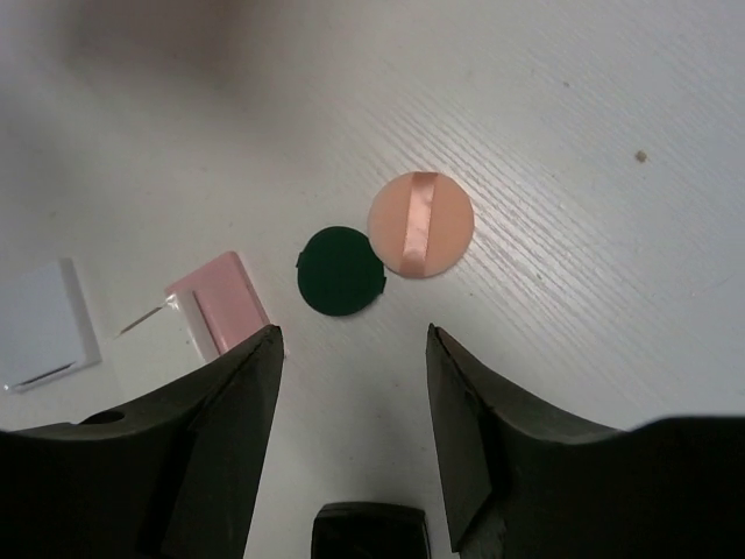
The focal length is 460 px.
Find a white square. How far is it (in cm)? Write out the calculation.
Position in the image: (41, 324)
Opposite edges: (22, 277), (54, 379)
Apparent size = √((54 − 22)² + (379 − 277)²) = 107 px
Physical size ≈ 7.4 cm
Depth = focal length × physical size ÷ apparent size = 460 × 7.4 ÷ 107 = 31.8 cm
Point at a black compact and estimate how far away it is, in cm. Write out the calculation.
Position in the image: (370, 532)
Opposite edges: (312, 530), (426, 530)
Apparent size = 426 − 312 = 114 px
Physical size ≈ 6.5 cm
Depth = focal length × physical size ÷ apparent size = 460 × 6.5 ÷ 114 = 26.2 cm
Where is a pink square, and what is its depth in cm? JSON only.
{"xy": [221, 301], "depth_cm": 27.9}
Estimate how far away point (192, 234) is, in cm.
29.4
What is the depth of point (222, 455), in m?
0.092
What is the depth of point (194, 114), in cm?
29.3
